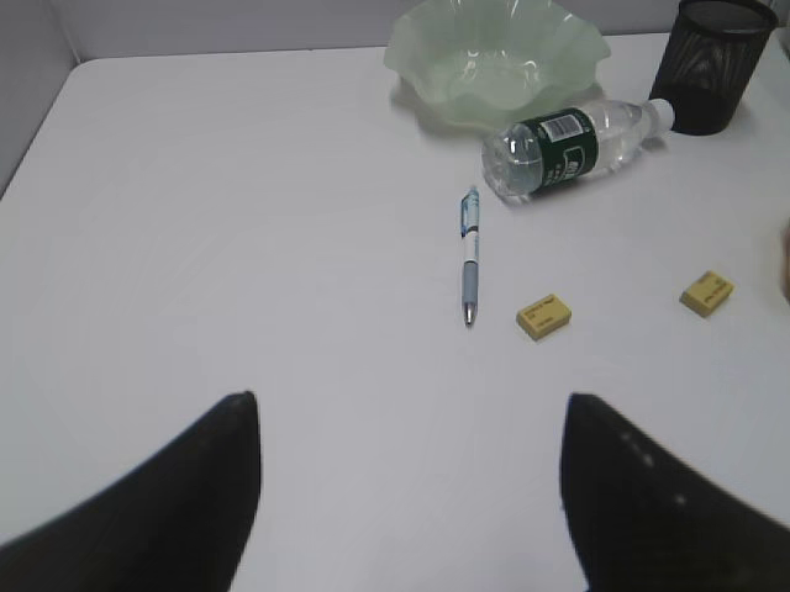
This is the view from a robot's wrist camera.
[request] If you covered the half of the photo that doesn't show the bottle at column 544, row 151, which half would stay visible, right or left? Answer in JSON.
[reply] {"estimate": "right"}
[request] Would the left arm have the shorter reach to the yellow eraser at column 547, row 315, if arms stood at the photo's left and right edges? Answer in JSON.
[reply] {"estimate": "no"}
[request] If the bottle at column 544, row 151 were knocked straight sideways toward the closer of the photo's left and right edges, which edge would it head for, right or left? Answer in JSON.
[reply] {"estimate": "right"}
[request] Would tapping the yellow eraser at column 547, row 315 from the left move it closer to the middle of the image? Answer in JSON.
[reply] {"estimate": "no"}
